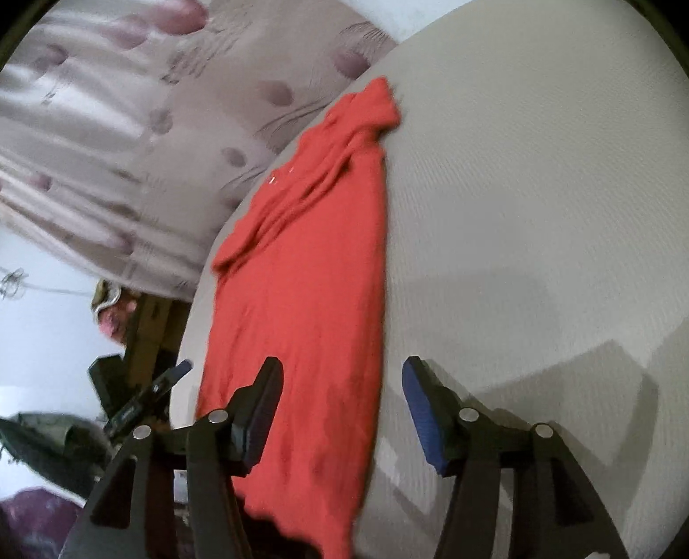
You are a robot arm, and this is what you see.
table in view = Yes.
